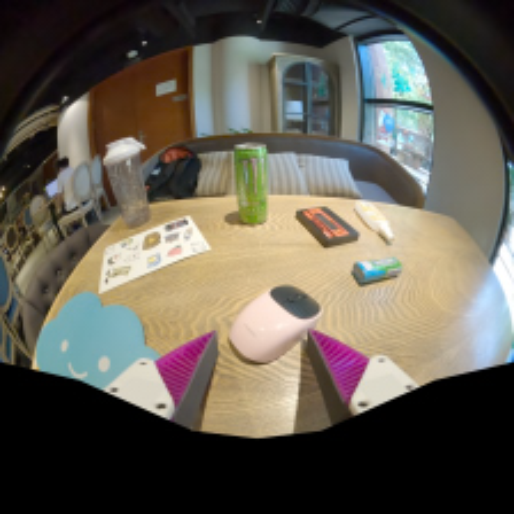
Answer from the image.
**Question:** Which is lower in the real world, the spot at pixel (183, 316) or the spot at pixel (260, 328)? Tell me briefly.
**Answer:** It's the spot at pixel (183, 316).

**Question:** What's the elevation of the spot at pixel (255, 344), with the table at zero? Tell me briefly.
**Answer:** Its height is 2.3 centimetres.

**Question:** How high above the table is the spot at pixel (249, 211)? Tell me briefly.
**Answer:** Its height is 3.0 centimetres.

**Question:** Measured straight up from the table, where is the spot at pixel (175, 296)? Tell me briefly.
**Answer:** Its height is 0.0 centimetres.

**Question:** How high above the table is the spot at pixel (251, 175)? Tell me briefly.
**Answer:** Its height is 10.1 centimetres.

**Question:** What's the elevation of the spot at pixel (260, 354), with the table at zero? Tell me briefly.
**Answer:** It's 1.6 centimetres up.

